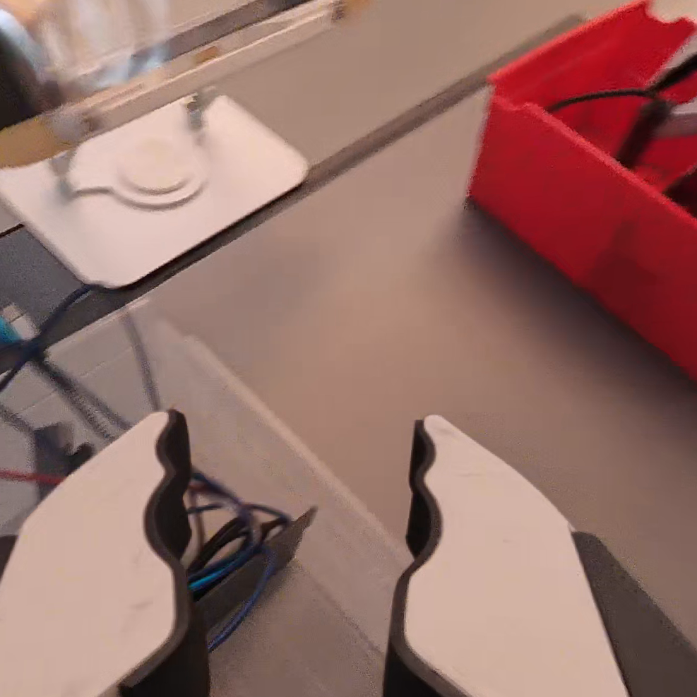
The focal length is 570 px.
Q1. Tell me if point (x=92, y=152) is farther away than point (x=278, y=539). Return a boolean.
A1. true

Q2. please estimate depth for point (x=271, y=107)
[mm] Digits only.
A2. 592

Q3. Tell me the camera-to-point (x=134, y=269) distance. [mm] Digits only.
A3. 444

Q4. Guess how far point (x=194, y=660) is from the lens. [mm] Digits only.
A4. 66

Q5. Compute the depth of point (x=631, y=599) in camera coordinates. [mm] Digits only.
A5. 77

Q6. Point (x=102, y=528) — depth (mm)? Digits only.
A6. 85

